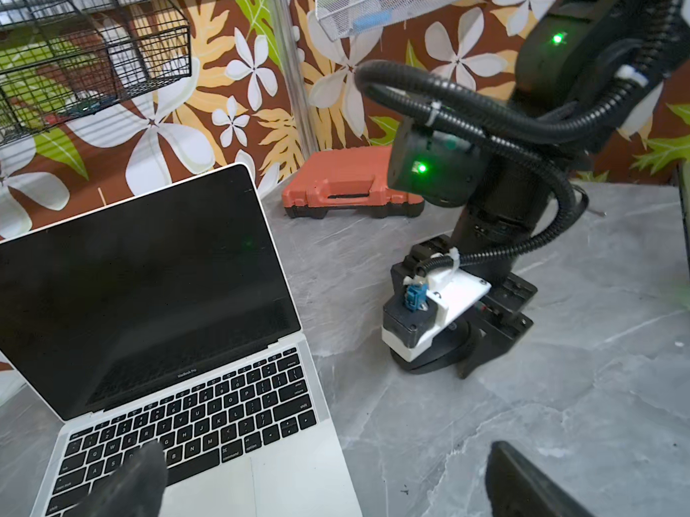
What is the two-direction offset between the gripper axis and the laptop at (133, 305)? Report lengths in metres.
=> Left: 0.203 m and down: 0.102 m.
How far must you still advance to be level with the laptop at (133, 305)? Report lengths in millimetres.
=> 245 mm.
